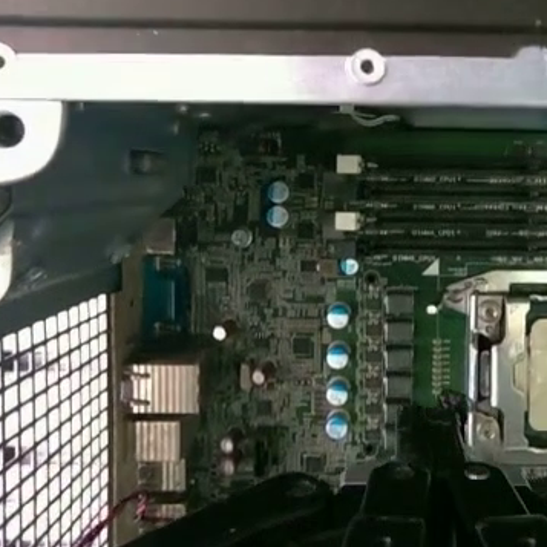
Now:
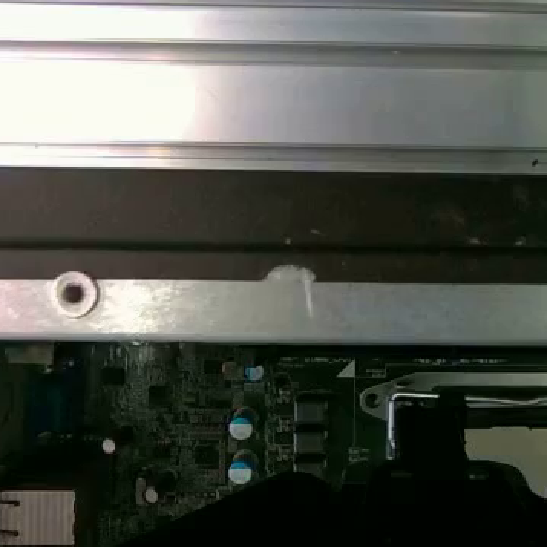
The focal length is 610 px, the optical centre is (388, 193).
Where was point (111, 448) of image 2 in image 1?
[221, 335]
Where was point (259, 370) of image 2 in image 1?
[355, 264]
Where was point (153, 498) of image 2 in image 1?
[260, 380]
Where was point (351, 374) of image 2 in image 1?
[435, 272]
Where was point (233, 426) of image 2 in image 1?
[331, 316]
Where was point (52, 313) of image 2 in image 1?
[349, 82]
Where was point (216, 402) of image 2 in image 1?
[312, 297]
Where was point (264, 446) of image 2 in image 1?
[355, 338]
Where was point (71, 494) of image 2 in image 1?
[195, 367]
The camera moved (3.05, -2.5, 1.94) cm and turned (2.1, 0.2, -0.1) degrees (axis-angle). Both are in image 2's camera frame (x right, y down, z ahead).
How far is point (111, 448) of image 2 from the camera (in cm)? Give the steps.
Match in image 1: (221, 335)
Lens distortion: small
With the camera's turn undone = (221, 335) rotated by (-2.1, -0.2, 0.1) degrees = (217, 359)
Parallax in x = 217 - 111 = 106 px
Pixels from centre = 217 - 388 = -171 px
Depth = (focal length * move right - pixels from centre * move ahead) / parallax = (610 * 3.05 - (-171) * 1.94) / 106 = (1860.5 - (-331.74)) / 106 = 2192.24 / 106 = 20.7 cm
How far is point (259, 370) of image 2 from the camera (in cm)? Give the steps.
Match in image 1: (355, 264)
Lens distortion: small
With the camera's turn undone = (355, 264) rotated by (-2.1, -0.2, 0.1) degrees = (353, 287)
Parallax in x = 353 - 259 = 94 px
Pixels from centre = 353 - 388 = -35 px
Depth = (focal length * move right - pixels from centre * move ahead) / parallax = (610 * 3.05 - (-35) * 1.94) / 94 = (1860.5 - (-67.9)) / 94 = 1928.4 / 94 = 20.5 cm
